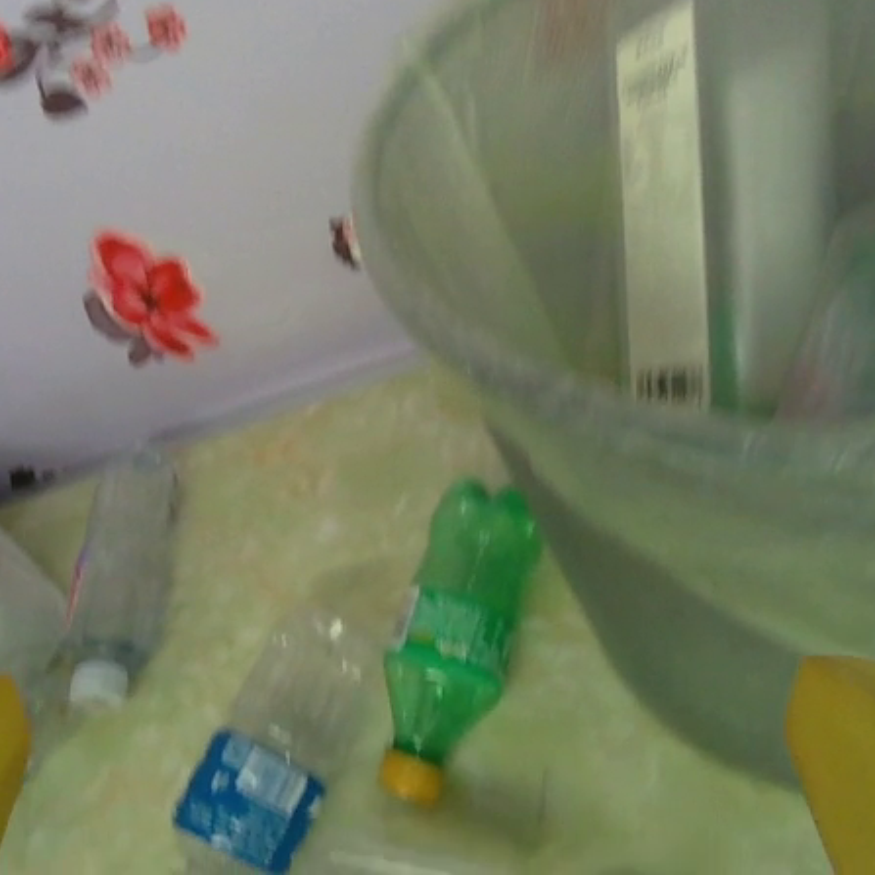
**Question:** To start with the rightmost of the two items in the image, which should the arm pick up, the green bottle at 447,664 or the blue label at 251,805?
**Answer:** the green bottle

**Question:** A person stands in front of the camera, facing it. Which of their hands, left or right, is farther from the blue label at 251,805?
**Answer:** left

